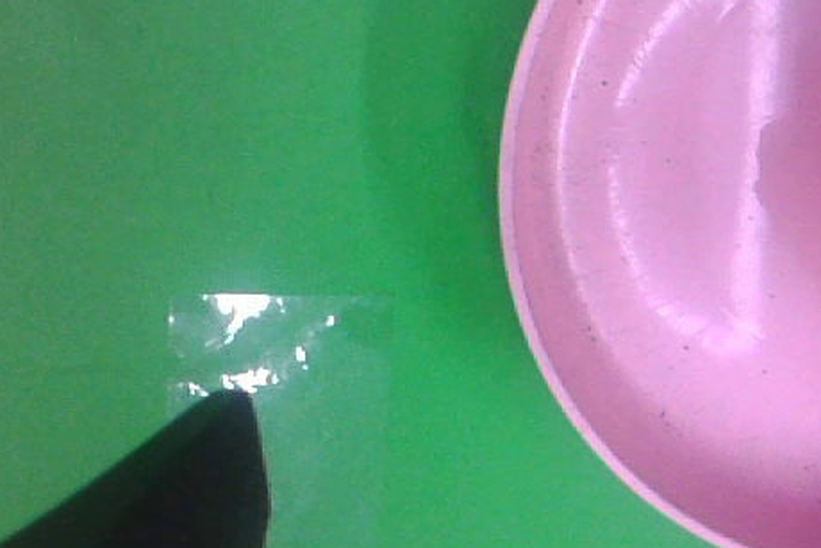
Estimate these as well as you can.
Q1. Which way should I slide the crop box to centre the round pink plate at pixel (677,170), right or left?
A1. Right

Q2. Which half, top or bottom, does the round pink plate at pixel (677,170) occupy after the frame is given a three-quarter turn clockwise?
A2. Top

